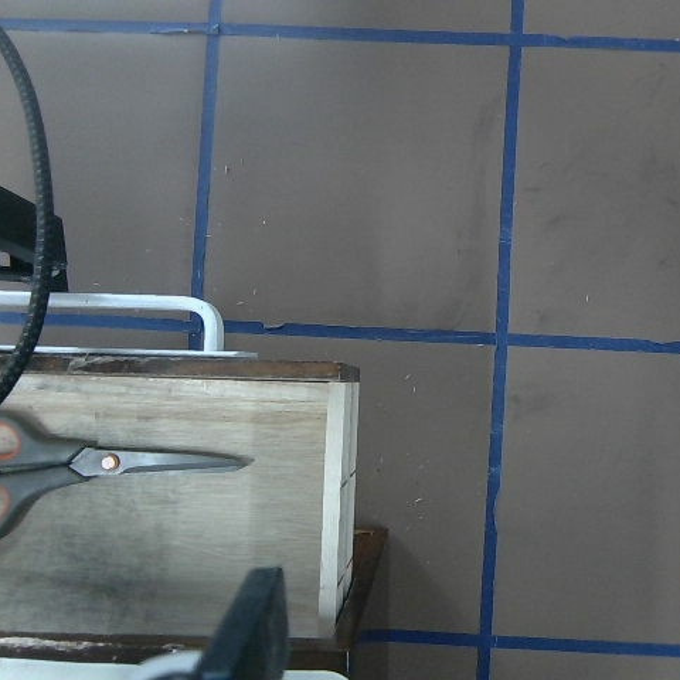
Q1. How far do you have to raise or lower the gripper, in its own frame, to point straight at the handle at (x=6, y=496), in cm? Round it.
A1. 4 down

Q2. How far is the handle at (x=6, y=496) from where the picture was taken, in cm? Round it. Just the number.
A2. 35

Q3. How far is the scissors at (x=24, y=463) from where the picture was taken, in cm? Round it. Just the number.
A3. 35

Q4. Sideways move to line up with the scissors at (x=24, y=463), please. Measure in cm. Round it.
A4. 23 to the left

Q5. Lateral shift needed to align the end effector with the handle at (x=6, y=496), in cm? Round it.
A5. 24 to the left

